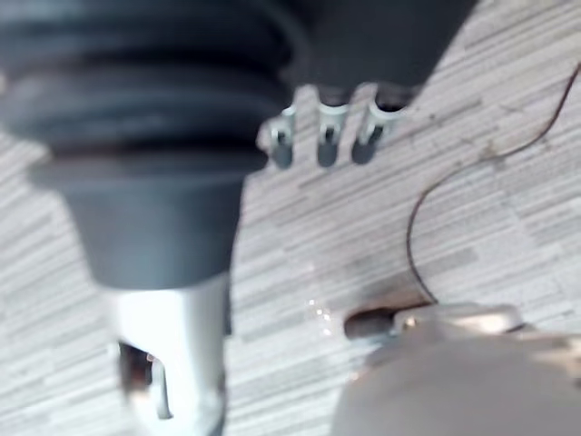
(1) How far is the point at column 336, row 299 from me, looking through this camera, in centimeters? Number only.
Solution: 57.1
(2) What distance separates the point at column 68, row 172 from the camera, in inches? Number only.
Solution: 2.4
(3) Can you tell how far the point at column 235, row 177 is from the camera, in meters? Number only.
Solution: 0.060
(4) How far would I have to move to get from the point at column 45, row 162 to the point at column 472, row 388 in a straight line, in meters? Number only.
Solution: 0.239
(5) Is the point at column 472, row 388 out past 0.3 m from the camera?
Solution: no
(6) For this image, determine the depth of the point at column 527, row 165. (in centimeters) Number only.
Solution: 48.3
